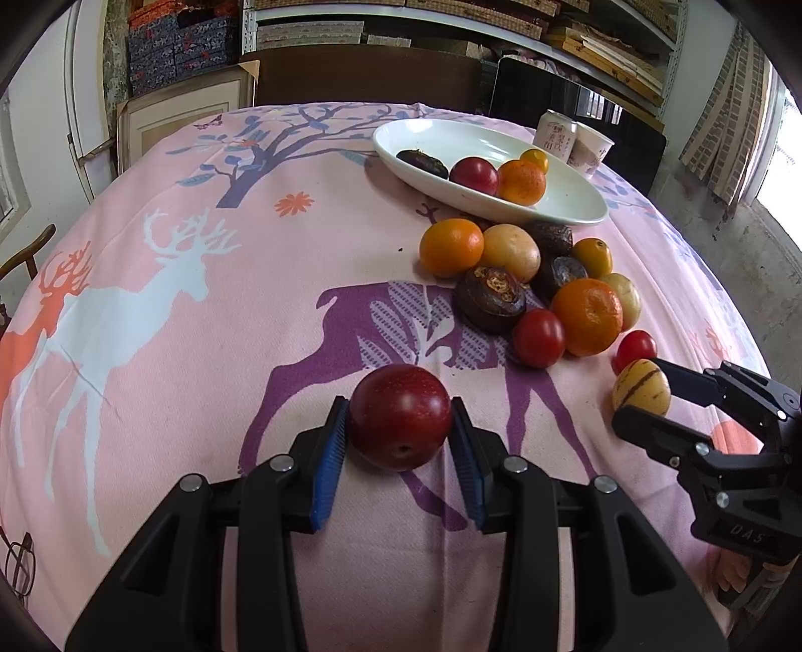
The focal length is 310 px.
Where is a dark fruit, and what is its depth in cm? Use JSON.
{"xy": [399, 408], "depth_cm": 9.6}
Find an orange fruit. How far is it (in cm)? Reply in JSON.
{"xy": [589, 311], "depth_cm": 14.3}
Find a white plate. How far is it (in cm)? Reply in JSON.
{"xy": [569, 200], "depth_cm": 29.6}
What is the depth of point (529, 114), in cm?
203.6
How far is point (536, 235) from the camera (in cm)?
19.3
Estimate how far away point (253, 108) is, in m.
0.427
